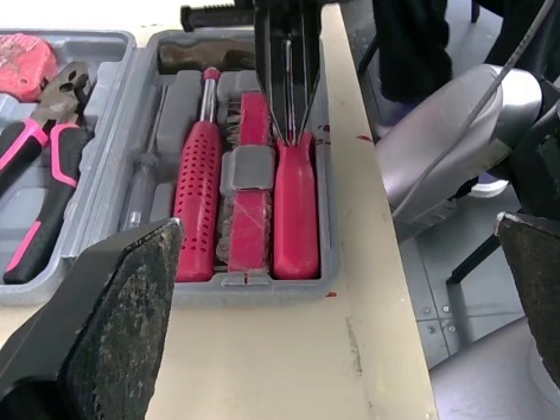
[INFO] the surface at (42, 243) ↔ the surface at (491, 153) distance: 33.2 centimetres.
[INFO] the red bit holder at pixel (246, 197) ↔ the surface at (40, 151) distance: 11.9 centimetres.
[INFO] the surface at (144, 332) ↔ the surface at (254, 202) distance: 15.0 centimetres.
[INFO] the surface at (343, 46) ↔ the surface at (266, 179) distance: 15.5 centimetres.
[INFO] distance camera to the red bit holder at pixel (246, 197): 22.9 centimetres.
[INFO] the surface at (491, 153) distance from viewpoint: 37.7 centimetres.
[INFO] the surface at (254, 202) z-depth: 22.7 centimetres.
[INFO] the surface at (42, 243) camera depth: 21.3 centimetres.
